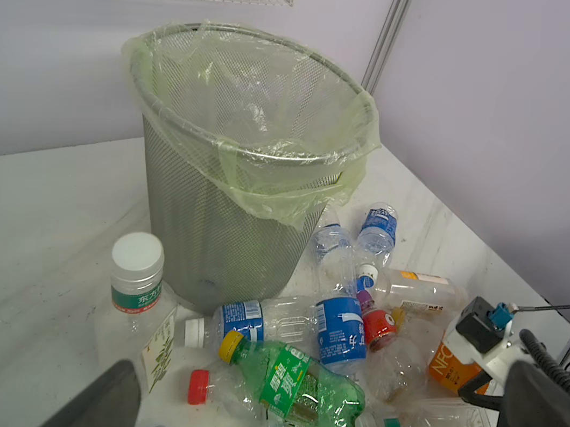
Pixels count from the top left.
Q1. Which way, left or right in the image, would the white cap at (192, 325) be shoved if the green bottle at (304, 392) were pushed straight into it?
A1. Left.

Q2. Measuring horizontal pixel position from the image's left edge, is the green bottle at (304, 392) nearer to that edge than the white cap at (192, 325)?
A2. No.

